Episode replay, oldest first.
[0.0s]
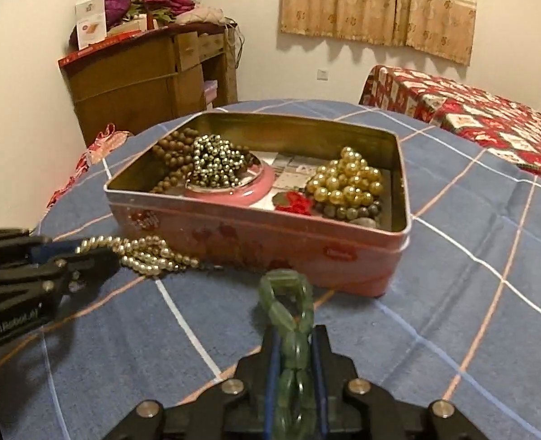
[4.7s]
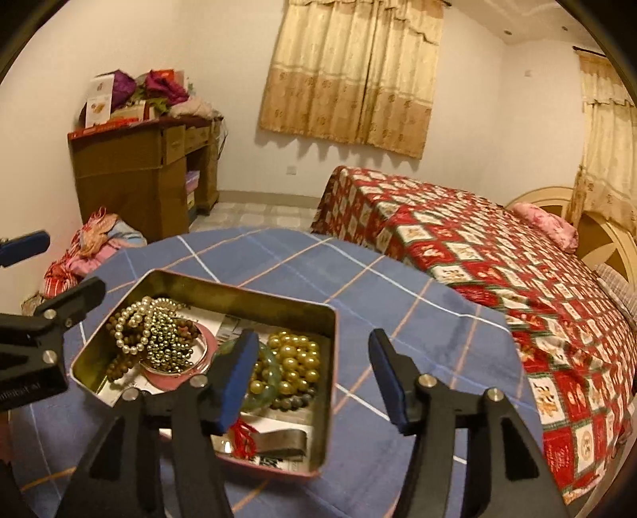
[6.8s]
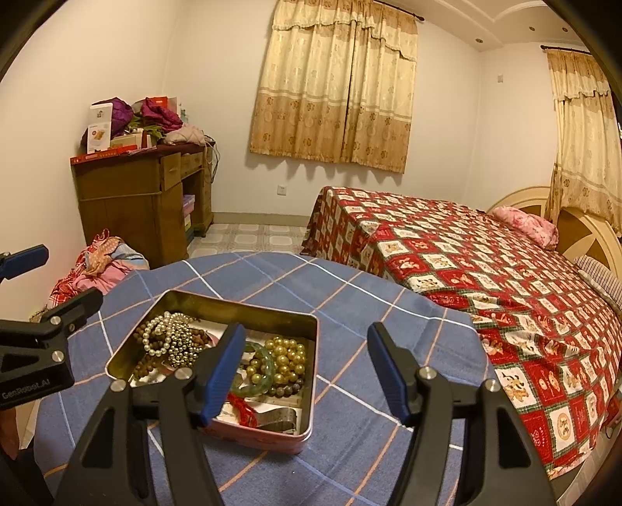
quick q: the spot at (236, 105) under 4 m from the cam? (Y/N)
Y.
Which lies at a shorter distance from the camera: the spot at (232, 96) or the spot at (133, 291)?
The spot at (133, 291).
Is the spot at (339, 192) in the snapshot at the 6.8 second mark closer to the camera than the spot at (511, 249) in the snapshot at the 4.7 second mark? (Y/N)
N.
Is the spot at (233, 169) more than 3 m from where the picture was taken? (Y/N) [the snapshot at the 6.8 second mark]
N.
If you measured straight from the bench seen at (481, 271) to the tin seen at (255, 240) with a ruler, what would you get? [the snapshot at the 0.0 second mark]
0.161 m.
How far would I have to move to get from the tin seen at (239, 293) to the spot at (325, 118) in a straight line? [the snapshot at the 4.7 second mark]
1.996 m.
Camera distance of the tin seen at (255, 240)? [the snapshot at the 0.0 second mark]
0.148 m.
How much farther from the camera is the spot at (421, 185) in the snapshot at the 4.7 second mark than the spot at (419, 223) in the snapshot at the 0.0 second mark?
0.994 m.
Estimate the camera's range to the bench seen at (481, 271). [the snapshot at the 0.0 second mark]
0.155 m.
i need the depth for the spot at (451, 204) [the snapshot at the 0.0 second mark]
0.216 m.
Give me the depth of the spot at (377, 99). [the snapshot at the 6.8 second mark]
1.718 m.
